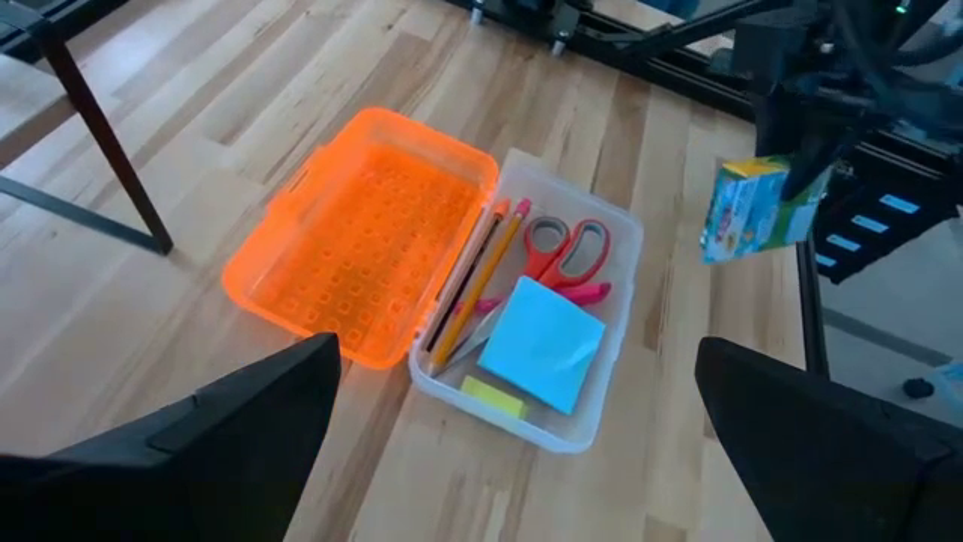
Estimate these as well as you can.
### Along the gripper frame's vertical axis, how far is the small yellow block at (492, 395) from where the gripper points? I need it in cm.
Go 14.1 cm down.

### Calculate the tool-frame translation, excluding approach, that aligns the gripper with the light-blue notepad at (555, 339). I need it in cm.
Shift 4.2 cm to the right and 11.3 cm down.

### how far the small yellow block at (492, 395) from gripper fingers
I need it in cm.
Distance is 24.4 cm.

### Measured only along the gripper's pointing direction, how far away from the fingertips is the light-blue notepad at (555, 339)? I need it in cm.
The light-blue notepad at (555, 339): 23.0 cm.

